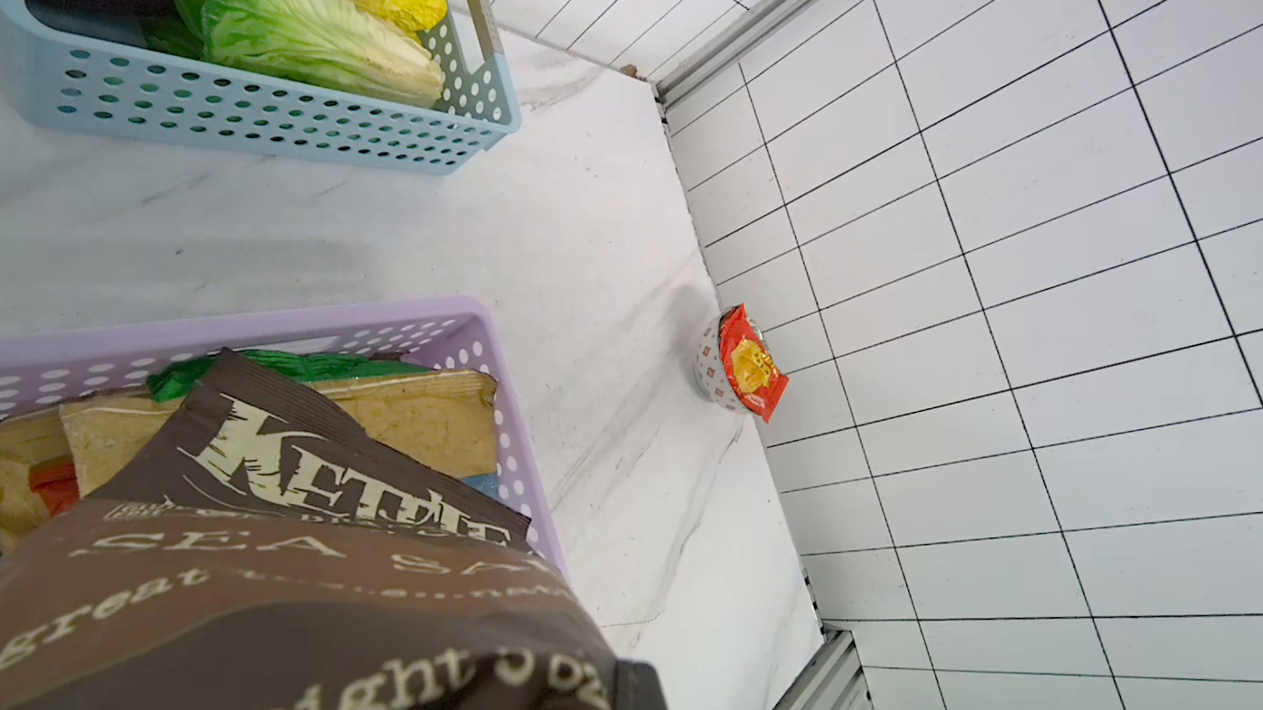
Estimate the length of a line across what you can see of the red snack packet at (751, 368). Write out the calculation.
Actual size ≈ 11.2 cm
Edge pixels: (722, 320), (774, 406)
Size in the image = √((774 - 722)² + (406 - 320)²) = 100 px
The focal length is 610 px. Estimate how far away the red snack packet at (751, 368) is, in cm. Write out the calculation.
Distance = focal length · actual size / size in the image = 610 · 11.2 / 100 = 68.3 cm
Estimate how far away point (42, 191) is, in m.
0.31
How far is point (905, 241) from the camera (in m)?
0.67
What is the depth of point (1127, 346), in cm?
55.8
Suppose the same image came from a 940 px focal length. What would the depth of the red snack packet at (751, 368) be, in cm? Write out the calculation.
Distance = focal length · actual size / size in the image = 940 · 11.2 / 100 = 105.3 cm
